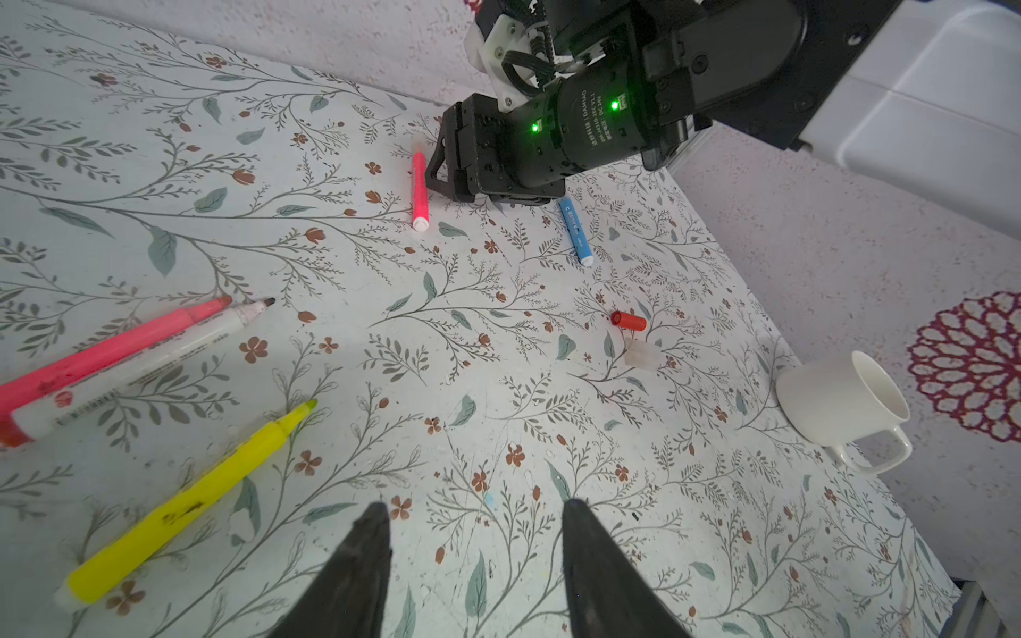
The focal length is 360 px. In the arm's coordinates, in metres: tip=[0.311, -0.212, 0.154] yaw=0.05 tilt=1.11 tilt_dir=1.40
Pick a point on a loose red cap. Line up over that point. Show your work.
Loose red cap: at (628, 320)
Where the gripper would land: (371, 554)
Offset right in the image ≈ 0.245 m
Offset up in the image ≈ 0.206 m
Image right, in the arm's axes = (cos(yaw), sin(yaw)) = (cos(0.05), sin(0.05)) = (0.999, 0.050)
Image up, in the arm's axes = (-sin(yaw), cos(yaw)) = (-0.050, 0.999)
Move = offset right * image right + offset up * image up = 0.245 * (0.999, 0.050) + 0.206 * (-0.050, 0.999) = (0.234, 0.218) m
Goal = tip + move = (0.311, -0.212) + (0.234, 0.218) = (0.545, 0.006) m
Length of the move = sqrt(0.234^2 + 0.218^2) = 0.320 m
Lined up before moving (within 0.02 m)? 0.320 >= 0.02, so no
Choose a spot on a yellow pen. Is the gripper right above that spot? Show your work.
Yellow pen: at (187, 497)
Where the gripper would land: (371, 554)
Offset right in the image ≈ -0.096 m
Offset up in the image ≈ 0.021 m
Image right, in the arm's axes = (cos(yaw), sin(yaw)) = (cos(0.05), sin(0.05)) = (0.999, 0.050)
Image up, in the arm's axes = (-sin(yaw), cos(yaw)) = (-0.050, 0.999)
Move = offset right * image right + offset up * image up = -0.096 * (0.999, 0.050) + 0.021 * (-0.050, 0.999) = (-0.097, 0.016) m
Goal = tip + move = (0.311, -0.212) + (-0.097, 0.016) = (0.214, -0.196) m
Length of the move = sqrt((-0.097)^2 + 0.016^2) = 0.098 m
Lined up (within 0.02 m)? 0.098 >= 0.02, so no
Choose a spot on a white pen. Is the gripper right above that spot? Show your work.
White pen: at (139, 369)
Where the gripper would land: (371, 554)
Offset right in the image ≈ -0.141 m
Offset up in the image ≈ 0.079 m
Image right, in the arm's axes = (cos(yaw), sin(yaw)) = (cos(0.05), sin(0.05)) = (0.999, 0.050)
Image up, in the arm's axes = (-sin(yaw), cos(yaw)) = (-0.050, 0.999)
Move = offset right * image right + offset up * image up = -0.141 * (0.999, 0.050) + 0.079 * (-0.050, 0.999) = (-0.145, 0.072) m
Goal = tip + move = (0.311, -0.212) + (-0.145, 0.072) = (0.166, -0.140) m
Length of the move = sqrt((-0.145)^2 + 0.072^2) = 0.162 m
Lined up (within 0.02 m)? 0.162 >= 0.02, so no
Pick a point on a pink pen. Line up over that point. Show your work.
Pink pen: at (110, 348)
Where the gripper would land: (371, 554)
Offset right in the image ≈ -0.157 m
Offset up in the image ≈ 0.088 m
Image right, in the arm's axes = (cos(yaw), sin(yaw)) = (cos(0.05), sin(0.05)) = (0.999, 0.050)
Image up, in the arm's axes = (-sin(yaw), cos(yaw)) = (-0.050, 0.999)
Move = offset right * image right + offset up * image up = -0.157 * (0.999, 0.050) + 0.088 * (-0.050, 0.999) = (-0.161, 0.080) m
Goal = tip + move = (0.311, -0.212) + (-0.161, 0.080) = (0.150, -0.132) m
Length of the move = sqrt((-0.161)^2 + 0.080^2) = 0.180 m
Lined up before moving (within 0.02 m)? 0.180 >= 0.02, so no
